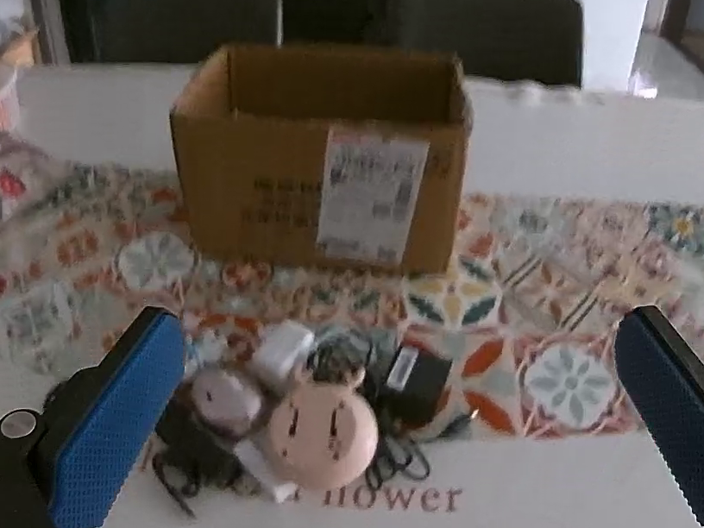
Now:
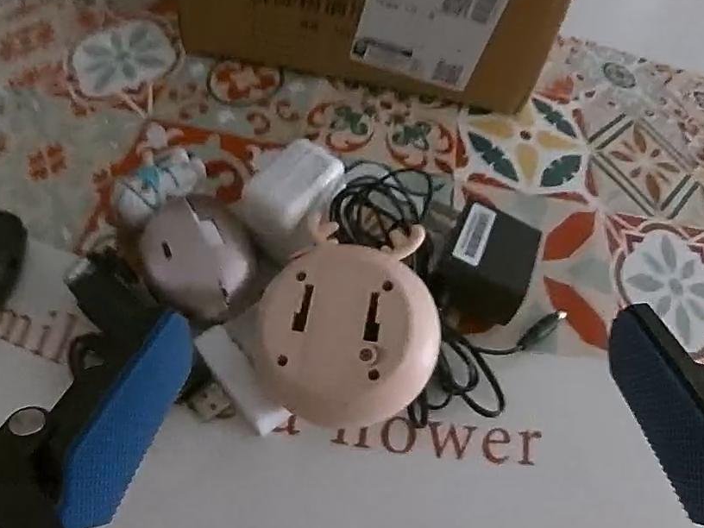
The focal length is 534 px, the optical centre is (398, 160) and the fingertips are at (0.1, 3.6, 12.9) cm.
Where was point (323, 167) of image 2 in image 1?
[301, 337]
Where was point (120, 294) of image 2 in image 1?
[185, 428]
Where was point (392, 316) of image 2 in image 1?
[344, 421]
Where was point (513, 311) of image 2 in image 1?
[435, 413]
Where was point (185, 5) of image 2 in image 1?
[194, 222]
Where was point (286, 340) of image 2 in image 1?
[286, 441]
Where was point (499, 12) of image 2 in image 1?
[411, 211]
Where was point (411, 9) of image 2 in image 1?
[351, 217]
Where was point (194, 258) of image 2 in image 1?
[226, 399]
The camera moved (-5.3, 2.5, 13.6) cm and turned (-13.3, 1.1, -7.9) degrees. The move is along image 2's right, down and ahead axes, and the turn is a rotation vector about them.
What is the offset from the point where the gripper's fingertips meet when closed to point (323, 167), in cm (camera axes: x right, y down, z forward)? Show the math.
Same point in image 1: (301, 337)
Lens distortion: too large to triangulate
Depth ≈ 23.2 cm
Right of the camera = (x − centre x) × depth ÷ focal length = (323 − 398) × 23.2 ÷ 534 = -3.3 cm
Down from the camera = (y − centre y) × depth ÷ focal length = (167 − 160) × 23.2 ÷ 534 = 0.3 cm
From the fingertips = (right, down, depth) − fingertips = (-3.3, 0.3, 23.2) − (0.1, 3.6, 12.9) = (-3.4, -3.3, 10.3) cm
Between the fingers? no
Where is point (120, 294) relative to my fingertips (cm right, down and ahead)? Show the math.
Same point in image 1: (185, 428)
Lens distortion: too large to triangulate
Depth ≈ 19.1 cm
Right of the camera ≈ -11.3 cm
Down from the camera ≈ 5.5 cm
From the fingertips = (right, down, depth) − fingertips = (-11.3, 5.5, 19.1) − (0.1, 3.6, 12.9) = (-11.4, 1.9, 6.2) cm
Between the fingers? no
